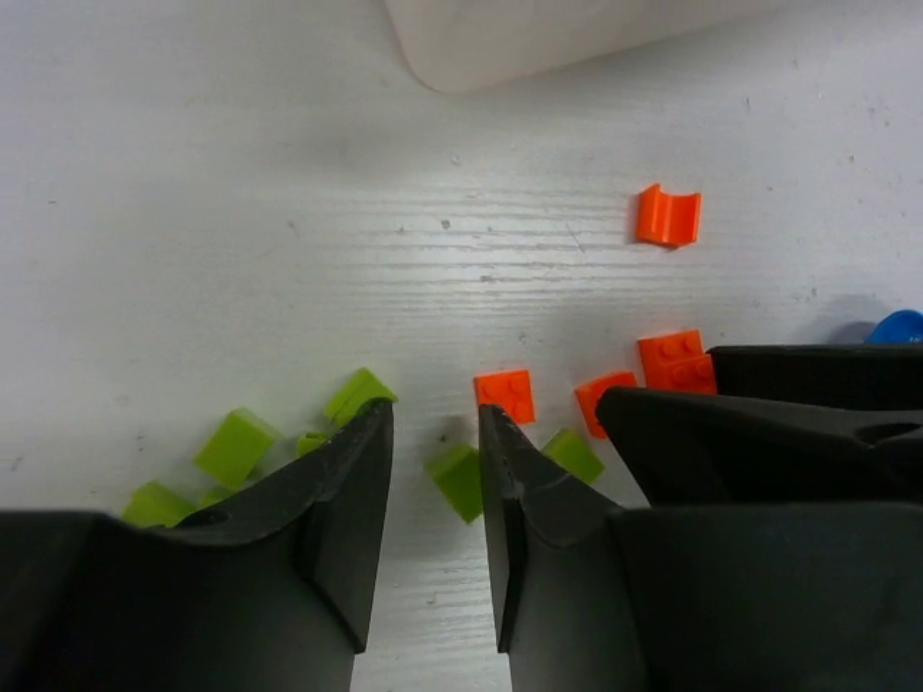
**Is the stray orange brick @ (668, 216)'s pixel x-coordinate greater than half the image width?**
Yes.

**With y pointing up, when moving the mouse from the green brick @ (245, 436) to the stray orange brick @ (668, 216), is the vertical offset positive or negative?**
Positive.

